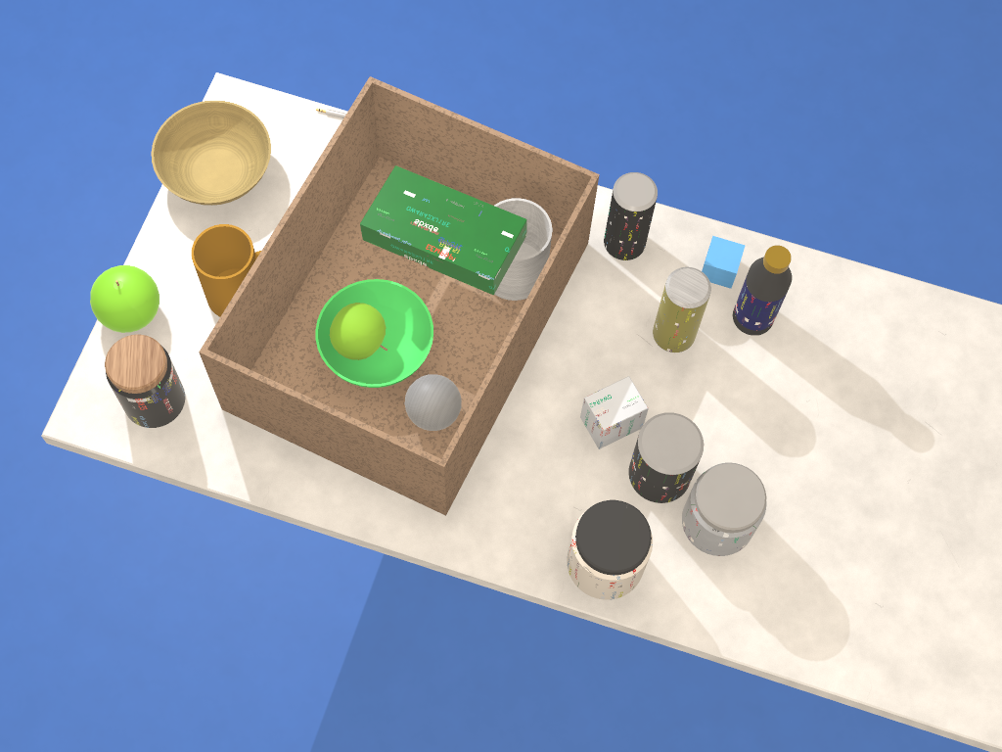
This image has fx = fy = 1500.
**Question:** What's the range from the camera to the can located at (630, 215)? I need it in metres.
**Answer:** 1.77

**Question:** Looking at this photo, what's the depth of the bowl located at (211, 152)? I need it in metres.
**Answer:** 1.92

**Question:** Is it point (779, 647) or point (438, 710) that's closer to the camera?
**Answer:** point (779, 647)

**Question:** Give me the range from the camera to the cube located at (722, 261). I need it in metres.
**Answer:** 1.84

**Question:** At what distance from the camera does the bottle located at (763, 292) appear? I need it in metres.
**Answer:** 1.74

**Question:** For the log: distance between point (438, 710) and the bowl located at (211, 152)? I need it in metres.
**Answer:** 1.01

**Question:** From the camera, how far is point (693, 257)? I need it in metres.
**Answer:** 1.89

